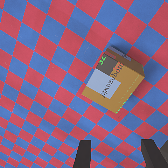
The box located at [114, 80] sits 18.9 cm from the camera.
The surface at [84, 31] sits 22.3 cm from the camera.
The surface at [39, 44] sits 25.5 cm from the camera.
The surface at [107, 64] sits 18.2 cm from the camera.
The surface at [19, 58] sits 28.0 cm from the camera.
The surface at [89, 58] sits 23.8 cm from the camera.
